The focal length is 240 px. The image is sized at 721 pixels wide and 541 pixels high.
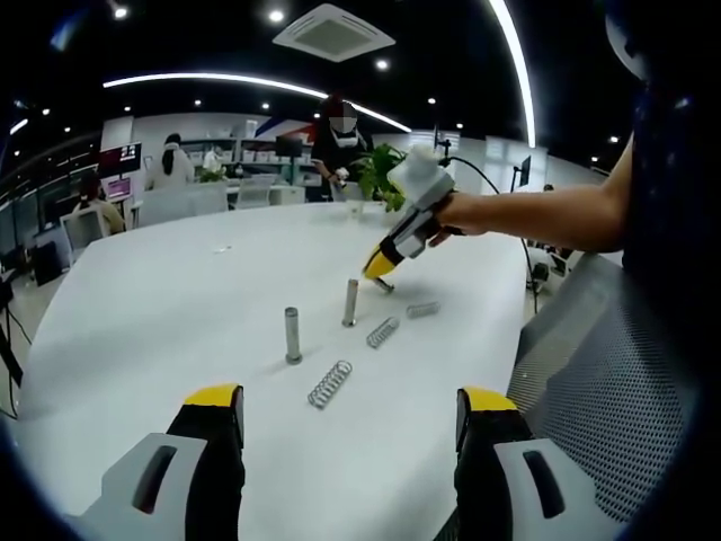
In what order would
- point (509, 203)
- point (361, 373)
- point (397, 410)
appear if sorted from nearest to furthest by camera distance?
point (397, 410), point (361, 373), point (509, 203)

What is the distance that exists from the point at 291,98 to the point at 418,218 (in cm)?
536.5

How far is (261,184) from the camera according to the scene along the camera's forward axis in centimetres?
282.8

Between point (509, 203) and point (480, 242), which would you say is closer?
point (509, 203)

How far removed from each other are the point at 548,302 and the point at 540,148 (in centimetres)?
527.4

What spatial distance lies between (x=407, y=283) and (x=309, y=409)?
0.997ft

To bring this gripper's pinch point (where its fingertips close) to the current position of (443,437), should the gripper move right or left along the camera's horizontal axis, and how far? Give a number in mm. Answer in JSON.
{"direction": "right", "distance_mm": 66}

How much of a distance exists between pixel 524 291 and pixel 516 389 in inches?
12.94

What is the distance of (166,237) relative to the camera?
584 mm

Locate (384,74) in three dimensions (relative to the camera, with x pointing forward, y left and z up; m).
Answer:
(2.920, -0.450, 3.445)

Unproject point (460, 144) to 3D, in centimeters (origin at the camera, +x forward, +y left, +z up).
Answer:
(421.6, -219.7, 288.6)

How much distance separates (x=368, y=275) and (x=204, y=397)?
11.33 inches

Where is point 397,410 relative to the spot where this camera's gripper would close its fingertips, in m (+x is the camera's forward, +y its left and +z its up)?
(0.065, -0.030, -0.055)

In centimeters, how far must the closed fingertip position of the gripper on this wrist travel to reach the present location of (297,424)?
8.6

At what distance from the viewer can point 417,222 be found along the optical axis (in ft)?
1.00

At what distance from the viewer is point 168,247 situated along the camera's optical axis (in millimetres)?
495

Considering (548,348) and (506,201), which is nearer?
(548,348)

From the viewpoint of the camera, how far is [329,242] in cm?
62.6

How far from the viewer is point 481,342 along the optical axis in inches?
11.00

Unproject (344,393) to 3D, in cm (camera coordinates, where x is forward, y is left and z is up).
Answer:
(19.4, 1.2, -10.1)

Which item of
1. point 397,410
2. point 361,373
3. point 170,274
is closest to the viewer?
point 397,410

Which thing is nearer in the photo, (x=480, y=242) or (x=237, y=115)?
(x=480, y=242)

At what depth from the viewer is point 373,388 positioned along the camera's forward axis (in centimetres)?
20.3

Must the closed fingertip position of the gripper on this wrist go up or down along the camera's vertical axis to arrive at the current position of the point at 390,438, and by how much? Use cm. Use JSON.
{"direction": "down", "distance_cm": 6.5}

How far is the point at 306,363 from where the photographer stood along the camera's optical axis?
0.734 ft

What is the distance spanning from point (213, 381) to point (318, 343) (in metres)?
0.12

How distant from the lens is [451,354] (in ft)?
0.84
